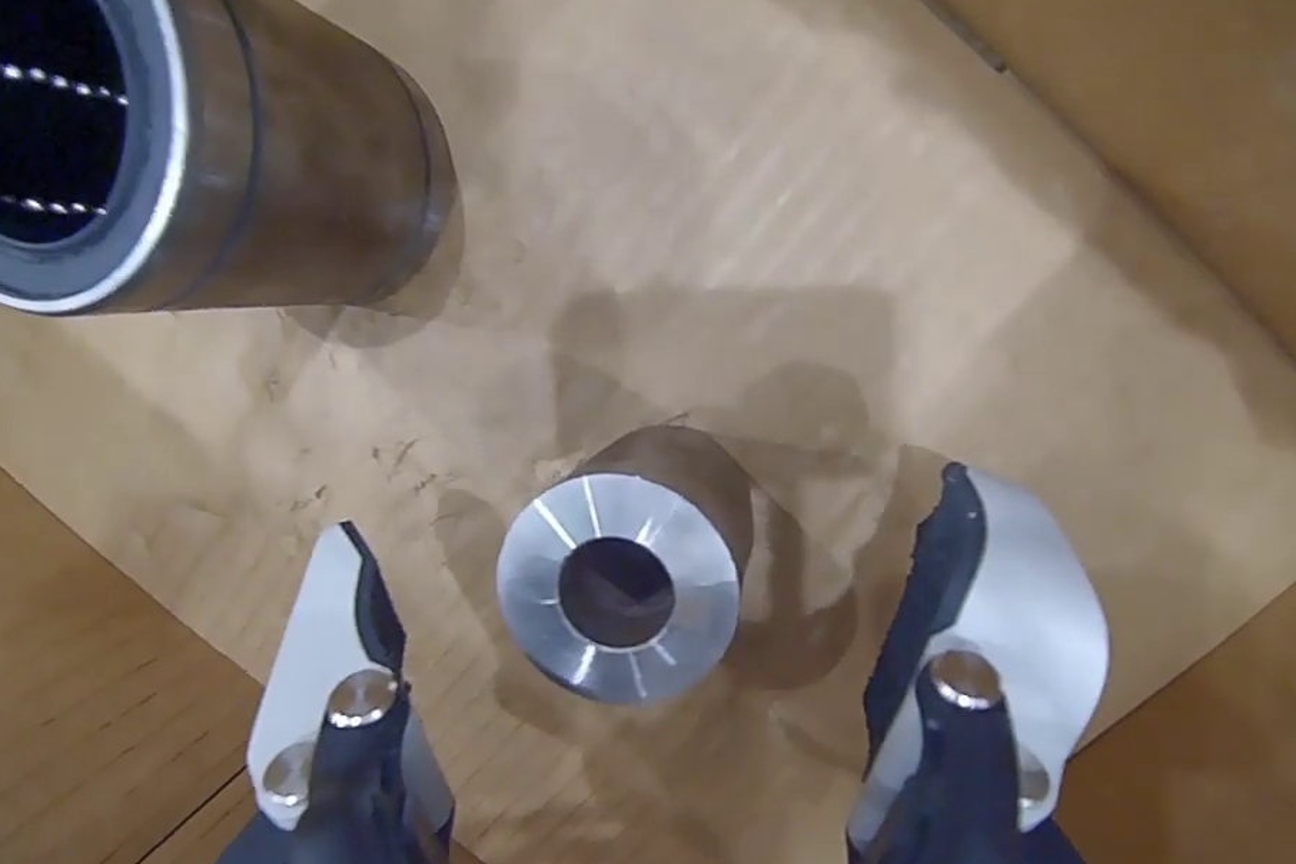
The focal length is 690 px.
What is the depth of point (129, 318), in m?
0.156
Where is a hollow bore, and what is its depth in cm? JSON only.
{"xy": [156, 138], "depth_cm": 7.3}
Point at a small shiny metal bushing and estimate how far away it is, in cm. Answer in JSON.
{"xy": [615, 610], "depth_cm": 10.8}
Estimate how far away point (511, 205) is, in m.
0.137
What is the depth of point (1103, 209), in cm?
12.0
